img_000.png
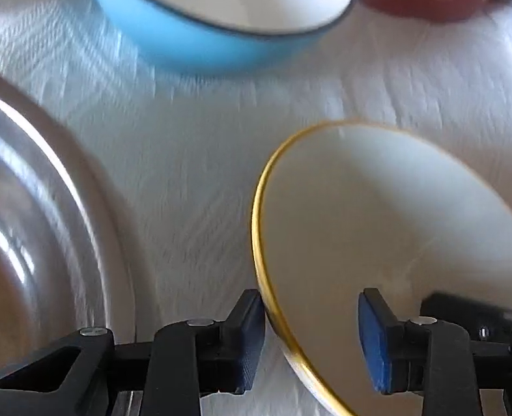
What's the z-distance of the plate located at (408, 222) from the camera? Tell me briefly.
Looks like 187 mm.

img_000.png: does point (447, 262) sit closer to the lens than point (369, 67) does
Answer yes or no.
Yes.

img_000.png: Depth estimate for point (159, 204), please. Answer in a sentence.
It's roughly 210 mm from the lens.

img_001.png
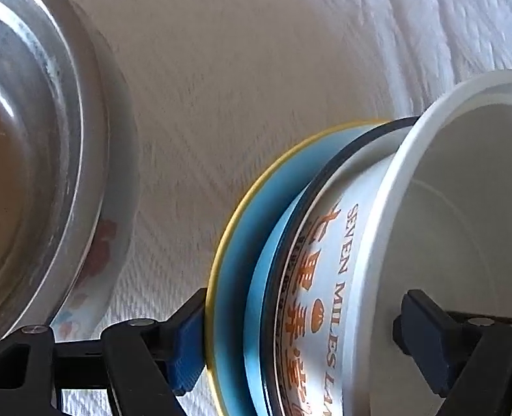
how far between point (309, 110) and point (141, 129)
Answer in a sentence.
That's roughly 82 mm.

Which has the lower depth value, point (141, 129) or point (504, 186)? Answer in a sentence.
It looks like point (504, 186) is nearer.

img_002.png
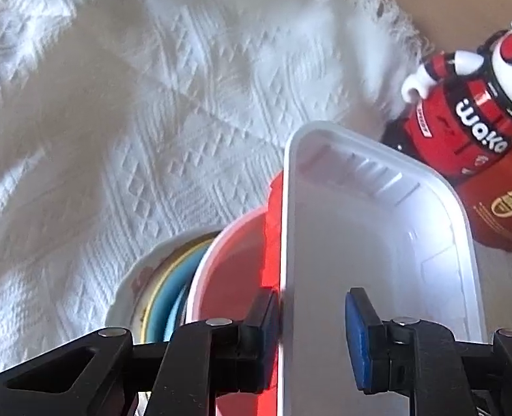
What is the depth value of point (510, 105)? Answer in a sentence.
The depth is 376 mm.

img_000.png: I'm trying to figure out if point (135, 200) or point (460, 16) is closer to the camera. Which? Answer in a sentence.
Point (135, 200) is in front.

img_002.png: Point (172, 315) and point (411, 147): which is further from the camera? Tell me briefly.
point (411, 147)

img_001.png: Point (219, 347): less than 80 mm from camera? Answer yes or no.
No.

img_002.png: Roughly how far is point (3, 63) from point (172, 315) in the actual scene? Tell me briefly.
Approximately 193 mm.

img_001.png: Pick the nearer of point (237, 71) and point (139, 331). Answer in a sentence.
It looks like point (139, 331) is nearer.

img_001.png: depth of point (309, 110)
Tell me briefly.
232 mm from the camera.

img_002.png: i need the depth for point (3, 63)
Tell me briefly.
Close to 274 mm.

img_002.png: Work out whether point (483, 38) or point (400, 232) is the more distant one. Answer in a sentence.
That's point (483, 38).

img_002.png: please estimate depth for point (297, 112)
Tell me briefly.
423 mm, roughly.

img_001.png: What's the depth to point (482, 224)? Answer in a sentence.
I'd estimate 167 mm.

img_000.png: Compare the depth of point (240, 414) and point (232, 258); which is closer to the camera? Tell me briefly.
Going with point (240, 414).

